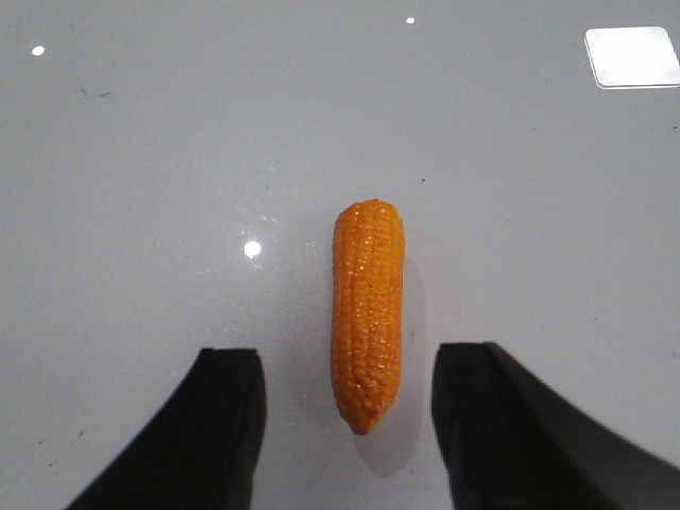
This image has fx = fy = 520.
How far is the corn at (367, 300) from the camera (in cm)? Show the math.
Actual size ≈ 12.7 cm
Edge pixels: (365, 433), (370, 200)
Size in pixels = √((370 − 365)² + (433 − 200)²) = 233 px
Depth = focal length × actual size / size in pixels = 520 × 12.7 / 233 = 28.3 cm
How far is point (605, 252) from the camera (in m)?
0.33
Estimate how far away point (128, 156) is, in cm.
40.6
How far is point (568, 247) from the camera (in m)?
0.34
